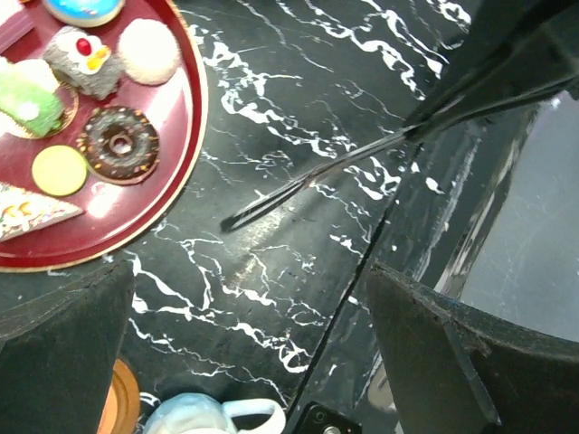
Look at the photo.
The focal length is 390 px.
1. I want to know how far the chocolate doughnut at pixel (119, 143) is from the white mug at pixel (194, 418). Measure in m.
0.237 m.
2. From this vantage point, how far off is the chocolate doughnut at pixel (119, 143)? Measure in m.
0.328 m.
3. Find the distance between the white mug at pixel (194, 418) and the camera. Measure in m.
0.304 m.
